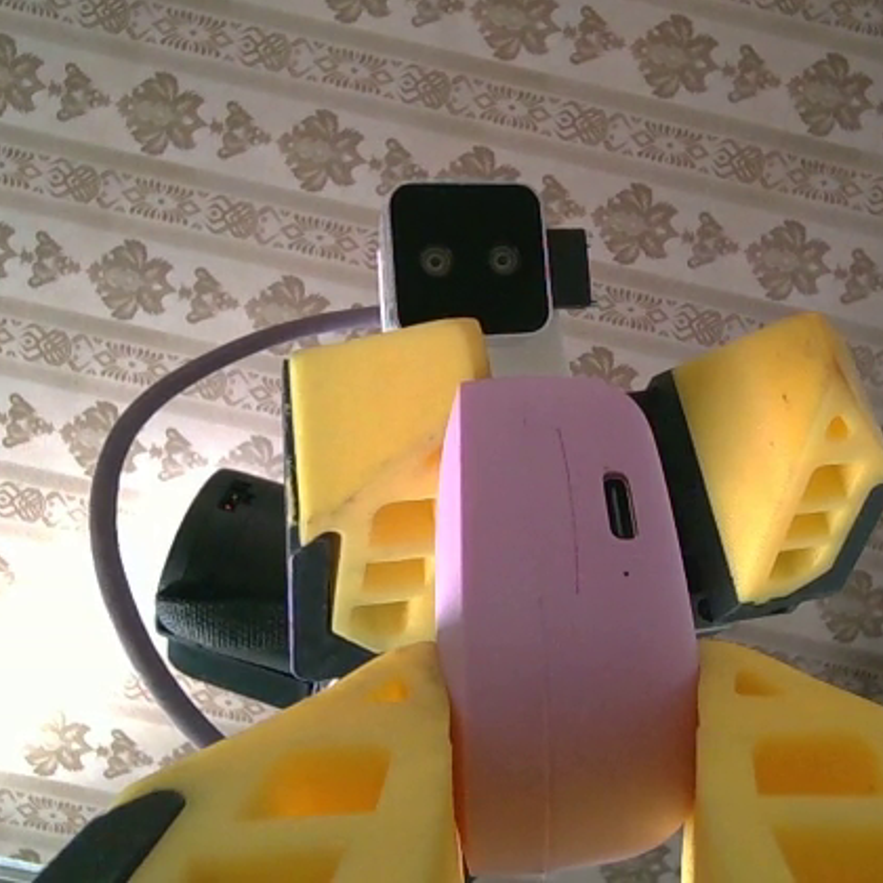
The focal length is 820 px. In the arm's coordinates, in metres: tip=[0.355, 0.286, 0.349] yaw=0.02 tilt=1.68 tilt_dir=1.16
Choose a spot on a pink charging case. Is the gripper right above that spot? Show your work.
Pink charging case: pixel (564, 591)
Where the gripper would land: right of the image
Offset right in the image ≈ 0.014 m, after correcting for the viewing angle (in raw pixels, the point is left of the landing spot)
Offset up in the image ≈ -0.013 m
Image right, in the arm's axes = (cos(yaw), sin(yaw)) = (cos(0.02), sin(0.02)) = (1.000, 0.020)
Image up, in the arm's axes = (-sin(yaw), cos(yaw)) = (-0.020, 1.000)
Move = offset right · image right + offset up · image up = 0.014 · (1.000, 0.020) + (-0.013) · (-0.020, 1.000) = (0.014, -0.013) m
New position = tip + move = (0.355, 0.286) + (0.014, -0.013) = (0.369, 0.273) m
Distance to move = √(0.014² + (-0.013)²) = 0.019 m
Lined up (within 0.02 m)? 0.019 < 0.02, so yes
